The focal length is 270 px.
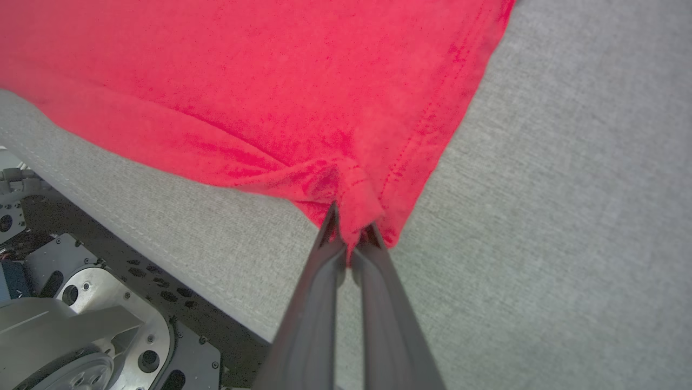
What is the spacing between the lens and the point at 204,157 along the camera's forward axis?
133mm

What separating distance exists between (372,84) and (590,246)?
12.9cm

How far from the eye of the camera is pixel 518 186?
125 millimetres

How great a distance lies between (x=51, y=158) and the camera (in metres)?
0.162

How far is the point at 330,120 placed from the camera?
0.128 metres

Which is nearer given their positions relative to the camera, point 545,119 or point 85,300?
point 545,119

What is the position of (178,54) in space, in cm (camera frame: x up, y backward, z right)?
(7.5, -14.3, -9.1)

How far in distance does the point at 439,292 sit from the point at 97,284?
42.8 centimetres

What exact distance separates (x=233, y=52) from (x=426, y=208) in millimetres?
127

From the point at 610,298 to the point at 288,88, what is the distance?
0.608ft

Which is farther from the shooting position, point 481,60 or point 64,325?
point 64,325

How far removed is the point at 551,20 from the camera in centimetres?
13.4

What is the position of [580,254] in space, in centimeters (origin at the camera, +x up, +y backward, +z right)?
(-3.0, -12.2, 11.2)

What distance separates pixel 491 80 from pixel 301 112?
96 millimetres

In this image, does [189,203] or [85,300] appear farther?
[85,300]

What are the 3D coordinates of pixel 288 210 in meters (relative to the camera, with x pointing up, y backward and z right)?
(-0.009, -0.134, -0.028)

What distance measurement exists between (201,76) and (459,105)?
0.134 m

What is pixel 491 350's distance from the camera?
12.2cm

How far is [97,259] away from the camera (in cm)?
33.9

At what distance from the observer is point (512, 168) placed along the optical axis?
126mm

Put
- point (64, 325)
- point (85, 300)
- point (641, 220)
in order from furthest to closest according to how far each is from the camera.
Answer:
1. point (85, 300)
2. point (64, 325)
3. point (641, 220)

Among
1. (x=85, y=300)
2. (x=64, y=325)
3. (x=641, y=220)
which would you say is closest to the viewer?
(x=641, y=220)

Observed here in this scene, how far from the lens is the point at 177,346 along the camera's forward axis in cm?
32.2
